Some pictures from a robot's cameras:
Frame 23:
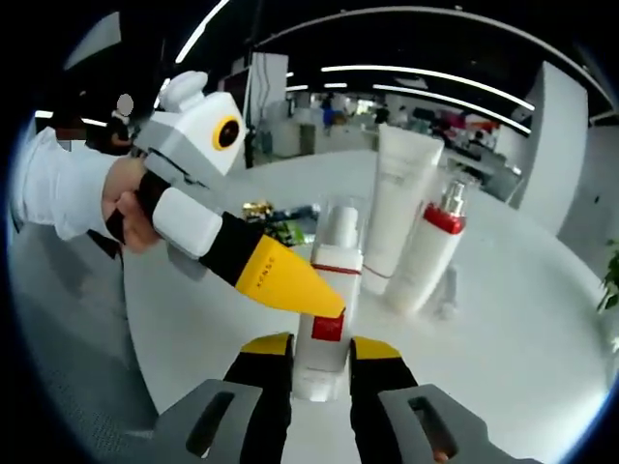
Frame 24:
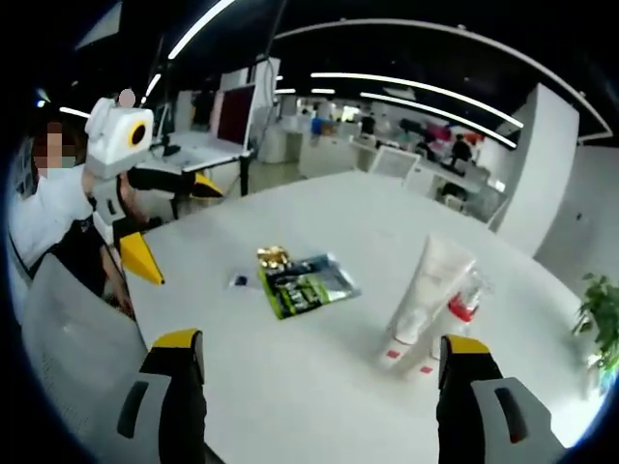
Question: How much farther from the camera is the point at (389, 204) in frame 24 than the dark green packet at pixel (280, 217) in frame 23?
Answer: 38.7 centimetres.

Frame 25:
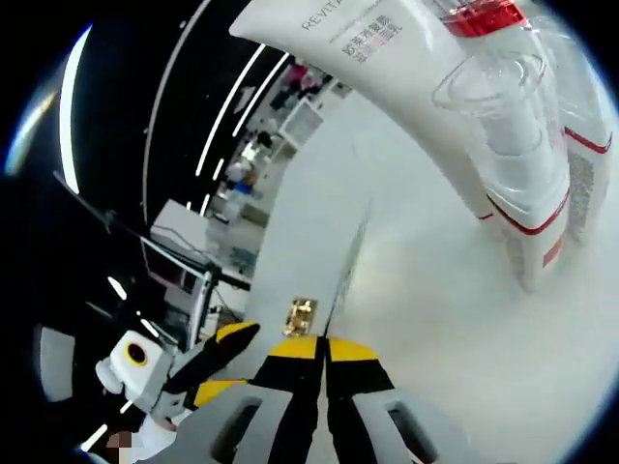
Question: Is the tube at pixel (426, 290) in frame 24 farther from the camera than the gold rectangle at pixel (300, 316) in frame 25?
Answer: No.

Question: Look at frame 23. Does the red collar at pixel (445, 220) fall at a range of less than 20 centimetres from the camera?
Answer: Yes.

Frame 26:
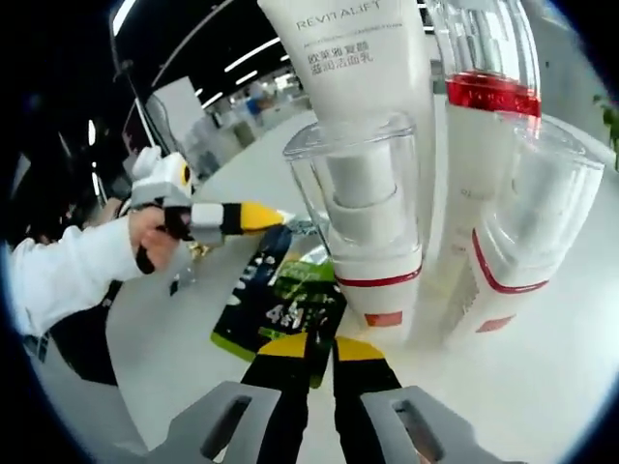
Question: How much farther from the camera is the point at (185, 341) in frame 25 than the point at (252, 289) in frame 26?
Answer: 41.7 centimetres.

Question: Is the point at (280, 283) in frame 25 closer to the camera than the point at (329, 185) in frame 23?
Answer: Yes.

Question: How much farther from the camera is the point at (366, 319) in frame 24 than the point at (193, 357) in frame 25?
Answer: 16.0 centimetres.

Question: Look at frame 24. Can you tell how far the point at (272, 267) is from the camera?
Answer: Roughly 37.9 centimetres.

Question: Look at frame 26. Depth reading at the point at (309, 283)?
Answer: Roughly 16.0 centimetres.

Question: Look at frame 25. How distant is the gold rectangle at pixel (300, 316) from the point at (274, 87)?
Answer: Roughly 428.0 centimetres.

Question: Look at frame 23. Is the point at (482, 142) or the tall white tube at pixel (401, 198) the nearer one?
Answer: The tall white tube at pixel (401, 198).

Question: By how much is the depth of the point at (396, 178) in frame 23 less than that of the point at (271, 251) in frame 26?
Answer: 3.2 centimetres.

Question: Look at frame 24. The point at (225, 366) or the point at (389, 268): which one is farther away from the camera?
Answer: The point at (389, 268).

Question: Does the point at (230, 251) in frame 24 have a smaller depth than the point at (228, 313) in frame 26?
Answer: No.

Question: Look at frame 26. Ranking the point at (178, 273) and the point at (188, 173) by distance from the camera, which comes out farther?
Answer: The point at (178, 273).

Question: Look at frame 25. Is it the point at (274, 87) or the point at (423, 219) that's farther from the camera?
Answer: The point at (274, 87).

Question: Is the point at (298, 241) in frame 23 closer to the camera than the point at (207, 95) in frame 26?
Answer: Yes.

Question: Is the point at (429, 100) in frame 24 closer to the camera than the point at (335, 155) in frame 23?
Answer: No.

